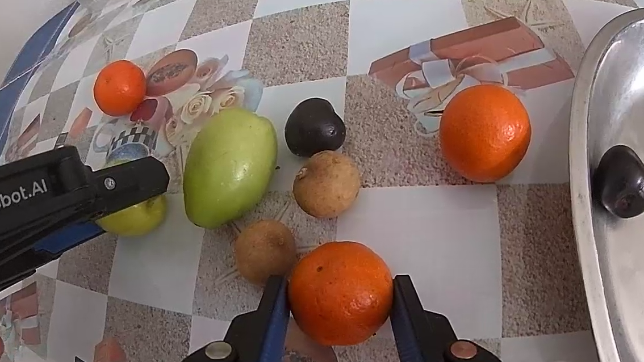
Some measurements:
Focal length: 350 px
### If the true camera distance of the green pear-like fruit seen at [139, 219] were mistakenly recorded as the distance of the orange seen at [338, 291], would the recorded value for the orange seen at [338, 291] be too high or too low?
too high

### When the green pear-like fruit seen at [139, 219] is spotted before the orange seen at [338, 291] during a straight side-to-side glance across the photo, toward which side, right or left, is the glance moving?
right

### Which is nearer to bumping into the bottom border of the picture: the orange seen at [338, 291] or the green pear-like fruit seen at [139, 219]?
the orange

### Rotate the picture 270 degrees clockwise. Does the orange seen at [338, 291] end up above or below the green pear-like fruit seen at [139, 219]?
above

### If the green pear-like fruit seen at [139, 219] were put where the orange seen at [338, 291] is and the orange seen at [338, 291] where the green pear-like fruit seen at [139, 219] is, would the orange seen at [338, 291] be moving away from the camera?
yes

